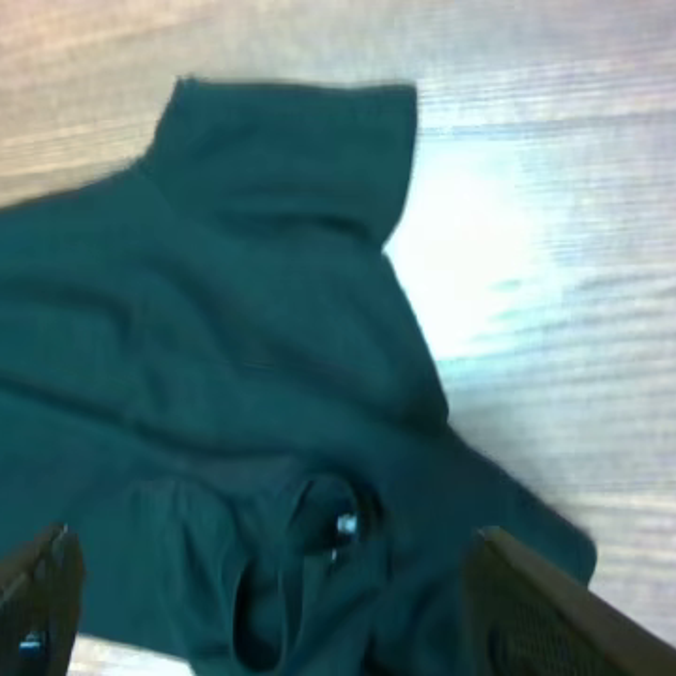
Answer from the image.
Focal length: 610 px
In the gripper's forward direction, the gap from the tips to the garment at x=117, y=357 measures 0.271 m.
The TCP must translate sideways to align with the garment, by 0.097 m left.
